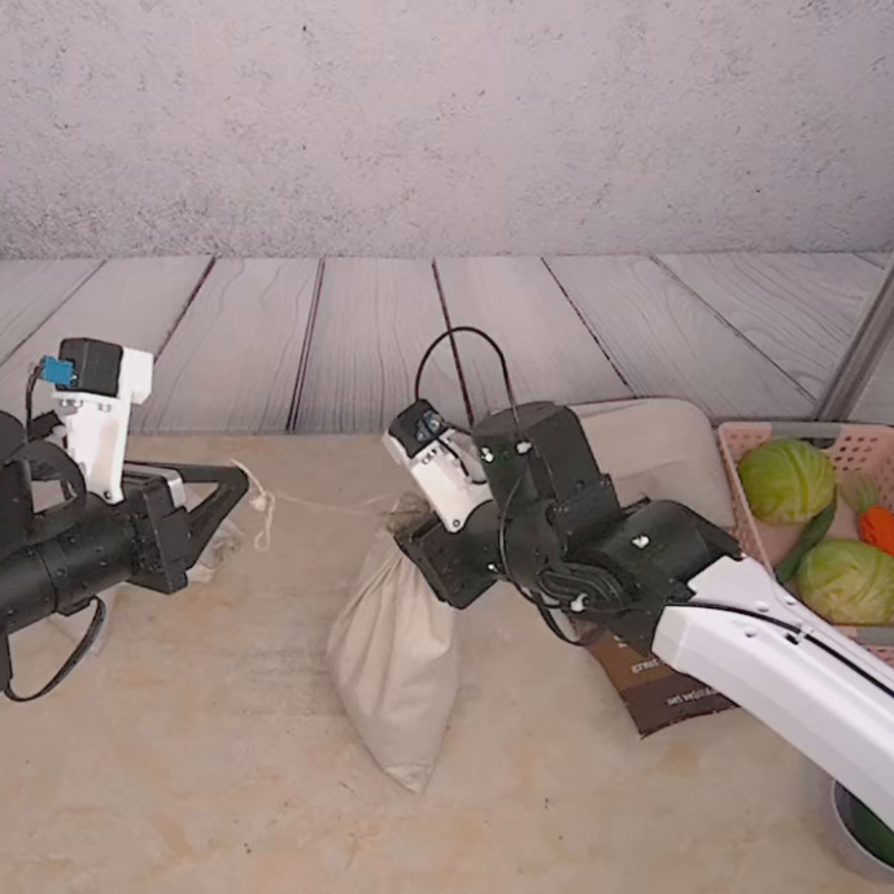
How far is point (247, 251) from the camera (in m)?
1.08
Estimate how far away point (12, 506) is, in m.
0.48
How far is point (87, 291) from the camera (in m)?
1.11
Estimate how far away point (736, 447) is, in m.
1.14
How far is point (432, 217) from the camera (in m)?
1.04
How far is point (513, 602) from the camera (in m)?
1.07
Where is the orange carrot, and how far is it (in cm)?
(880, 526), 110.4 cm
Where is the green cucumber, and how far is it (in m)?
(815, 528), 1.118 m
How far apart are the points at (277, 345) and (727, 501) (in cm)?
54.2
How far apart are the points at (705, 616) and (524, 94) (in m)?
0.62
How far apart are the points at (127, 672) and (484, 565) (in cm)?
47.5
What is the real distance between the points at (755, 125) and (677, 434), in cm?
34.1
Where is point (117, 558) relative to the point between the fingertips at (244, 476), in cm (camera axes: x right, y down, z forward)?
-6.7, 4.9, -8.1
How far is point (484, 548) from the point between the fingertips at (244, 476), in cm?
17.7
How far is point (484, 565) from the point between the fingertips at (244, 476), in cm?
18.3
